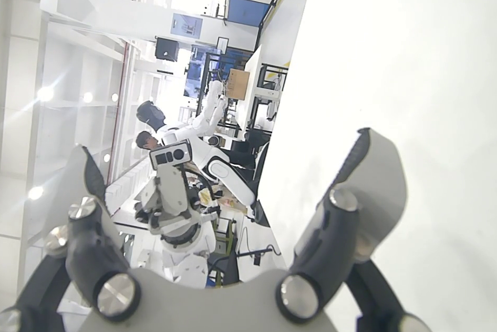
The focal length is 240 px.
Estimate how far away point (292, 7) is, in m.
3.216
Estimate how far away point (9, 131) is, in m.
2.948
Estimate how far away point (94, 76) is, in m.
4.350
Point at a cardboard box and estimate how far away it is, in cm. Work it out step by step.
Position in the image: (237, 83)
Edges: (234, 98), (239, 70)
Apparent span = sqrt((239 - 234)^2 + (98 - 70)^2) = 28 px
True span: about 22.6 cm
Distance = focal length * true span / apparent span = 240 * 22.6 / 28 = 193.7 cm
